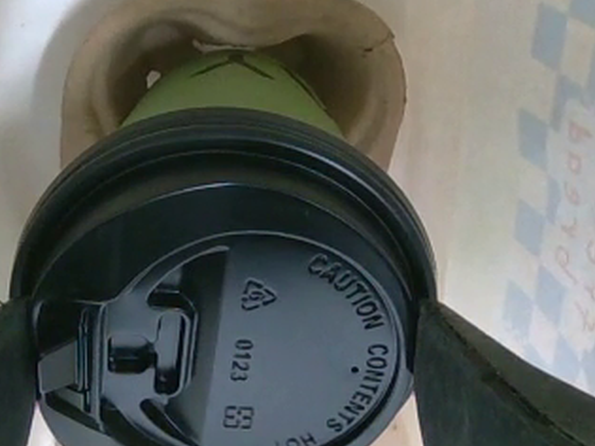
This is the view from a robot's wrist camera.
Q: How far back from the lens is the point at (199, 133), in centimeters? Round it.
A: The depth is 13cm.
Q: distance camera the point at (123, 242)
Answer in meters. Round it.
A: Roughly 0.13m from the viewpoint.
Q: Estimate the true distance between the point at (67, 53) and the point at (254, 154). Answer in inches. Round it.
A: About 5in, straight-line.
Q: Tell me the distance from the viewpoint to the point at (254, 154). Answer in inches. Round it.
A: 5in from the camera.
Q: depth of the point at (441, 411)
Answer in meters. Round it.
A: 0.12m from the camera.
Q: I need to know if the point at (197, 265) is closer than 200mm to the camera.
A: Yep.
